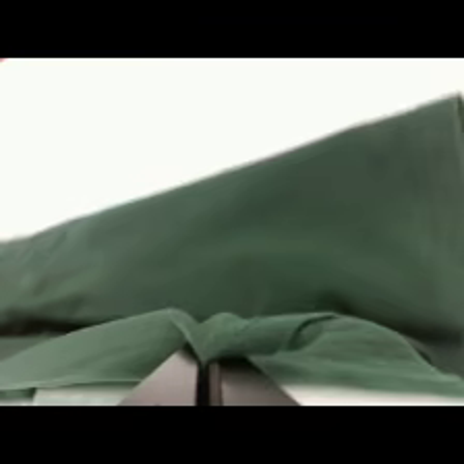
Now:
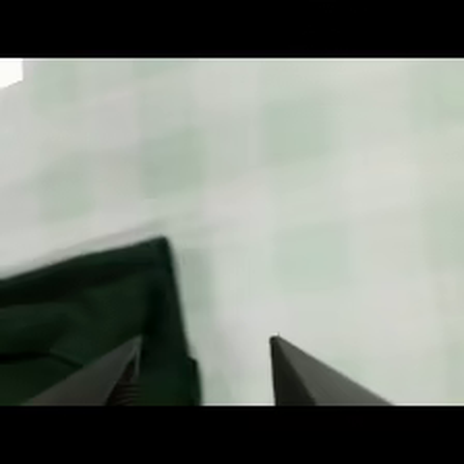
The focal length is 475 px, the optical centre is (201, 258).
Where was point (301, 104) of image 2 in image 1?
out of view
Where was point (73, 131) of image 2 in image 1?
out of view
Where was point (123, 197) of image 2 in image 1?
[388, 70]
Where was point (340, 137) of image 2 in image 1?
out of view
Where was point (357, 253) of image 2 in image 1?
out of view
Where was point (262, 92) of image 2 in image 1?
out of view
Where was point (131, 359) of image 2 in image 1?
on the gripper
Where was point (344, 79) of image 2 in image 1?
out of view
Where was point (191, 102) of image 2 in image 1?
out of view
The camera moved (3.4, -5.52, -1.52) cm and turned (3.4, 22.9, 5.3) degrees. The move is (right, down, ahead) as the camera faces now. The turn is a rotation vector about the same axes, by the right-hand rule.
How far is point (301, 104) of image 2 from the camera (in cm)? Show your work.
In image 1: out of view, so can't triangulate
Depth by eye ~ 28.4 cm
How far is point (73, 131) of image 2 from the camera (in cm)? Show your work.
In image 1: out of view, so can't triangulate
Depth by eye ~ 33.2 cm
